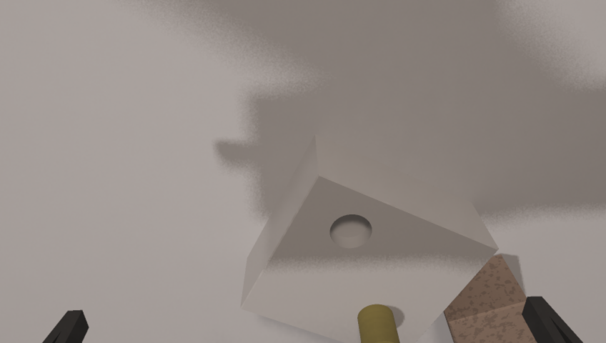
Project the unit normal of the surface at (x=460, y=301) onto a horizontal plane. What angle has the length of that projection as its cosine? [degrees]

0

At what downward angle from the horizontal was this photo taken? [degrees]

60

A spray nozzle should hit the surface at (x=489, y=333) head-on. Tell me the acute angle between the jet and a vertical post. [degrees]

0

